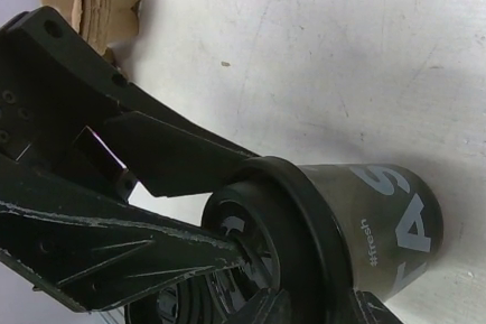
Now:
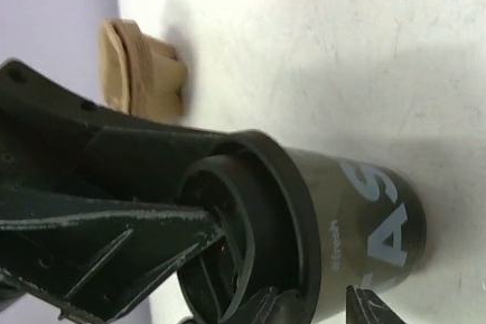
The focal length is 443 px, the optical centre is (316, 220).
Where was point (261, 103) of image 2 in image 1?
[245, 32]
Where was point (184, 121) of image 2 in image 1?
[141, 44]
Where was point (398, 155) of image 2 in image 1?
[408, 105]
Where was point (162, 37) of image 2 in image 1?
out of view
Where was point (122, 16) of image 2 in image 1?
out of view
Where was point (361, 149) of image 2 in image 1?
[366, 95]
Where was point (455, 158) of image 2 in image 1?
[471, 114]
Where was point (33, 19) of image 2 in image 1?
out of view
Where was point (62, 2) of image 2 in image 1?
out of view
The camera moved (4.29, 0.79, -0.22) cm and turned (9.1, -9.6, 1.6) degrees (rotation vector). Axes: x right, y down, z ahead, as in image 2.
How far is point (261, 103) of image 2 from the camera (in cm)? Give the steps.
Match in image 1: (245, 32)
Lens distortion: small
With the camera's turn undone = (245, 32) rotated by (-9.1, 9.6, -1.6) degrees = (318, 113)
Shift in x = 318 − 261 = 57 px
Pixels from centre = 318 − 316 = 2 px
Depth = (focal length × move right − pixels from centre × move ahead) / shift = (443 × 4.29 − 2 × (-0.22)) / 57 = (1900.47 − (-0.44)) / 57 = 1900.91 / 57 = 33.3 cm
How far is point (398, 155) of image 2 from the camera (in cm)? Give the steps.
Match in image 1: (408, 105)
Lens distortion: small
With the camera's turn undone = (408, 105) rotated by (-9.1, 9.6, -1.6) degrees = (483, 170)
Shift in x = 483 − 398 = 85 px
Pixels from centre = 483 − 316 = 167 px
Depth = (focal length × move right − pixels from centre × move ahead) / shift = (443 × 4.29 − 167 × (-0.22)) / 85 = (1900.47 − (-36.74)) / 85 = 1937.21 / 85 = 22.8 cm
